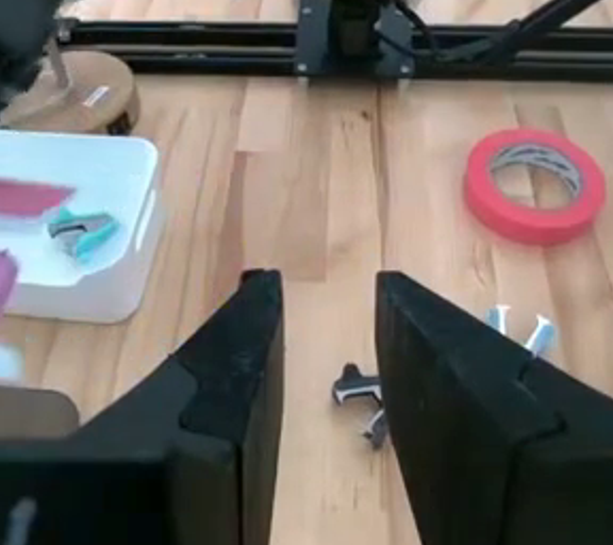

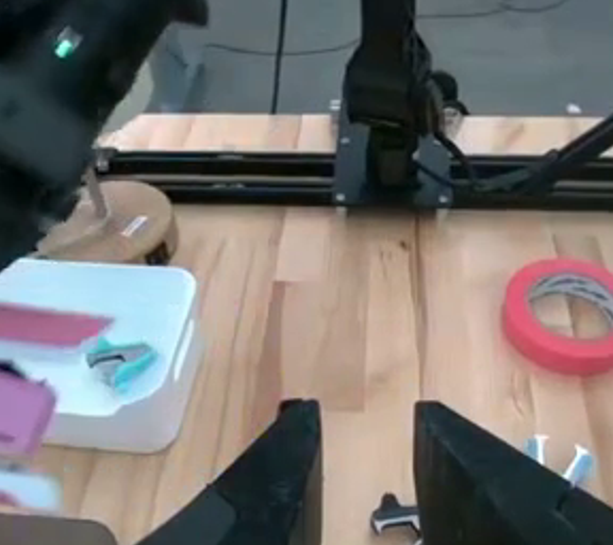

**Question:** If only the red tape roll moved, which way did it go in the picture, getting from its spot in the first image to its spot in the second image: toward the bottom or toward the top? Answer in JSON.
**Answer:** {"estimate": "toward the bottom"}

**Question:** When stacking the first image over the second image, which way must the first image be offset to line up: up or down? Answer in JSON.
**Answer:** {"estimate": "down"}

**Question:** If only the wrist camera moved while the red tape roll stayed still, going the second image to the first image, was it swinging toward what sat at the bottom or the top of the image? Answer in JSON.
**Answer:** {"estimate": "the bottom"}

